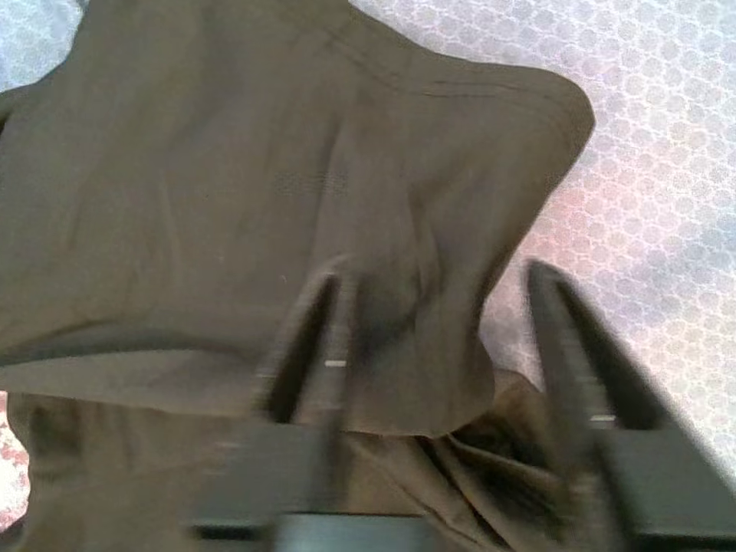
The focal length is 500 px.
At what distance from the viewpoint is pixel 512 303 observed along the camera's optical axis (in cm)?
18.2

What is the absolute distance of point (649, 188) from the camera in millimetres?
169

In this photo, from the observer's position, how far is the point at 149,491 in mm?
189

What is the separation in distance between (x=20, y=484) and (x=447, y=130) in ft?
0.711

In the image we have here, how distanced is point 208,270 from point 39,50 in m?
0.112

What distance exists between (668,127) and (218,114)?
153 mm

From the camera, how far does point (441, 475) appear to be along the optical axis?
0.158 meters

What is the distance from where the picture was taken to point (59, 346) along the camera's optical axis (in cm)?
17.4

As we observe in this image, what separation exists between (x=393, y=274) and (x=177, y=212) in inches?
2.97

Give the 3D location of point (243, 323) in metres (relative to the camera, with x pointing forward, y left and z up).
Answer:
(0.167, 0.041, -0.016)

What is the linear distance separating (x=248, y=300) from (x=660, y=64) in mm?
161

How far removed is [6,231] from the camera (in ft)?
0.560

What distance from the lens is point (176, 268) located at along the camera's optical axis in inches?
6.69

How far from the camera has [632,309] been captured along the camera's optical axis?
0.177 meters

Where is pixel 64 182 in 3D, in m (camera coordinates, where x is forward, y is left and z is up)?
(0.168, 0.100, 0.031)

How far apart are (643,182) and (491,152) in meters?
0.063

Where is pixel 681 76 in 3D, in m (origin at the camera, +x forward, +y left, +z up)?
(0.160, -0.107, 0.068)

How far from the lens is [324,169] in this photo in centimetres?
16.3
